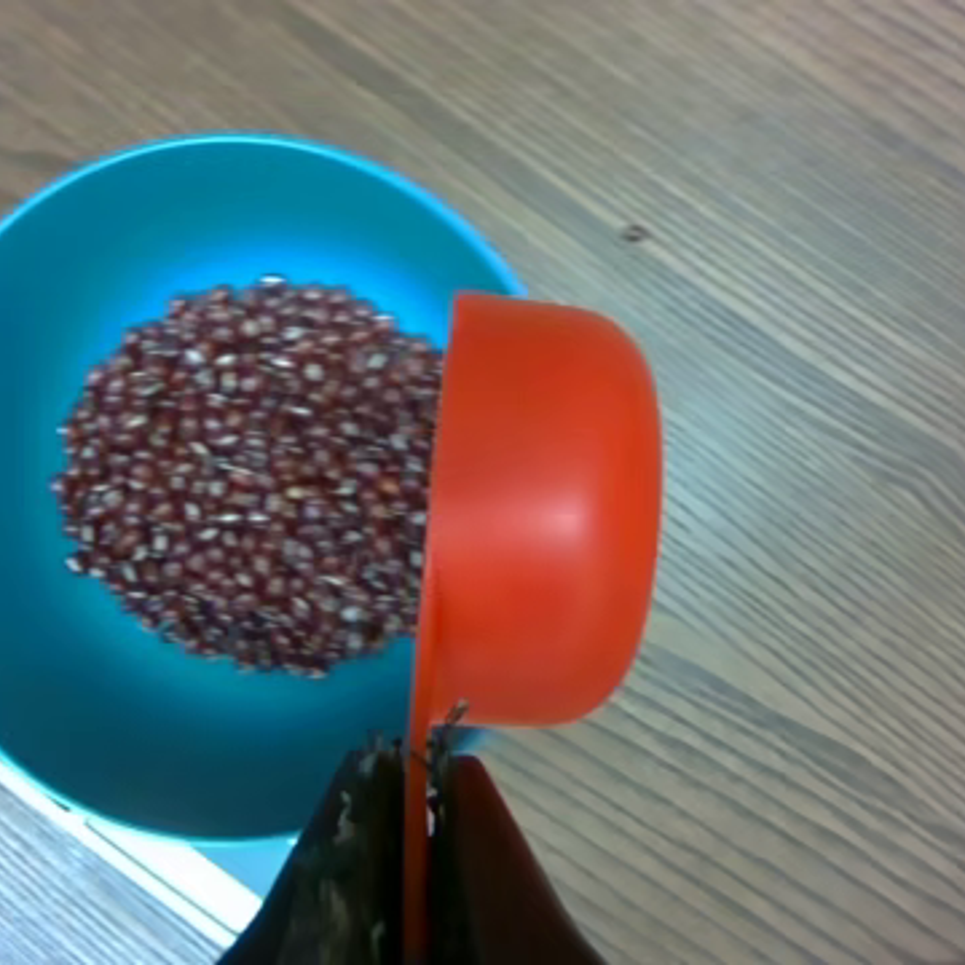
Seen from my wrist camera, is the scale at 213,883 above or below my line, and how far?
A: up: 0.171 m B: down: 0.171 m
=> B
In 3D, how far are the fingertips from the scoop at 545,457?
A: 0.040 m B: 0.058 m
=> A
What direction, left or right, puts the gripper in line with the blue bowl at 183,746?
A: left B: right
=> A
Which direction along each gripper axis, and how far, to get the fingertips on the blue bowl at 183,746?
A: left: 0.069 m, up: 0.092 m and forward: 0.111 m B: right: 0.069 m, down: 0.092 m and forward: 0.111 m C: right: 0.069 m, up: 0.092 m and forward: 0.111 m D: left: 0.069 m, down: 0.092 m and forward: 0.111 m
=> D
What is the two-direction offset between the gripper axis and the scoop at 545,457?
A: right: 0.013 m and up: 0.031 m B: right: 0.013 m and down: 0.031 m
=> A
